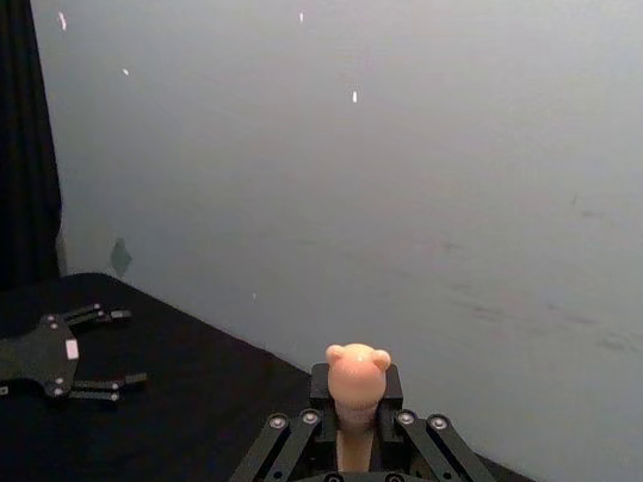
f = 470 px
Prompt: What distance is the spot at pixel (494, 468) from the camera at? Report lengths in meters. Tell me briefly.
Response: The spot at pixel (494, 468) is at a depth of 0.484 meters.

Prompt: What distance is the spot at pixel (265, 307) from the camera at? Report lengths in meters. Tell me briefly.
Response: The spot at pixel (265, 307) is at a depth of 0.662 meters.

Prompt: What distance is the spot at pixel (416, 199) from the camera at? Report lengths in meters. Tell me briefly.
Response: The spot at pixel (416, 199) is at a depth of 0.492 meters.

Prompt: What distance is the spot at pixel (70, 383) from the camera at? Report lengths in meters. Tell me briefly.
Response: The spot at pixel (70, 383) is at a depth of 0.384 meters.

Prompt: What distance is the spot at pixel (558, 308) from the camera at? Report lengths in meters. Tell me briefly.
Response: The spot at pixel (558, 308) is at a depth of 0.431 meters.

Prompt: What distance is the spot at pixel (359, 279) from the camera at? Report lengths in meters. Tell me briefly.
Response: The spot at pixel (359, 279) is at a depth of 0.558 meters.

